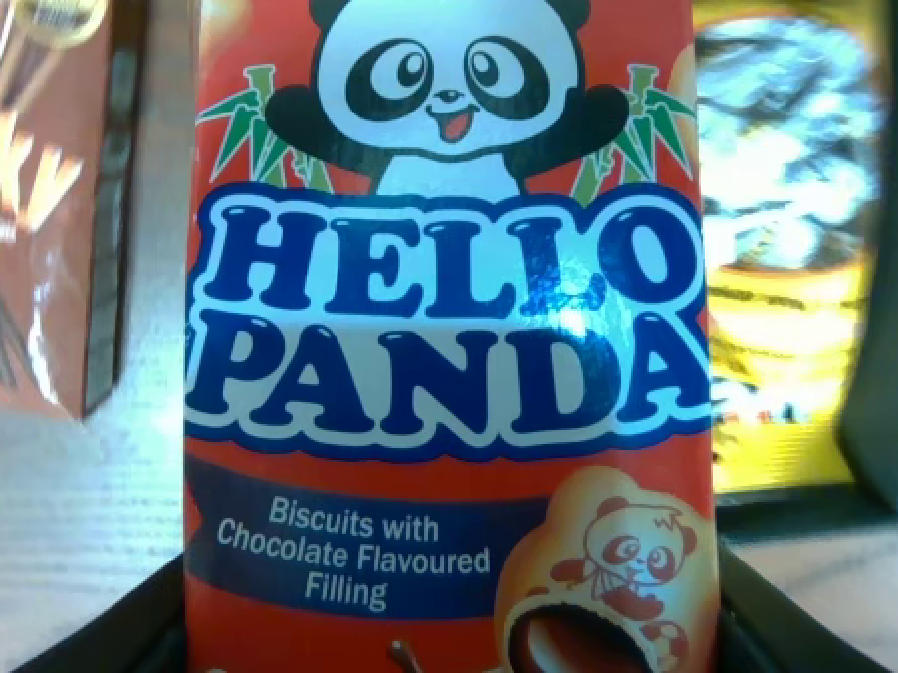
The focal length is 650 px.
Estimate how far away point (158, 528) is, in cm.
26.0
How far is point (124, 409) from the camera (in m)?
0.244
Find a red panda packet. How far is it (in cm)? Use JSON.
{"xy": [452, 510], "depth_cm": 6.1}
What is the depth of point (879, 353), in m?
0.202
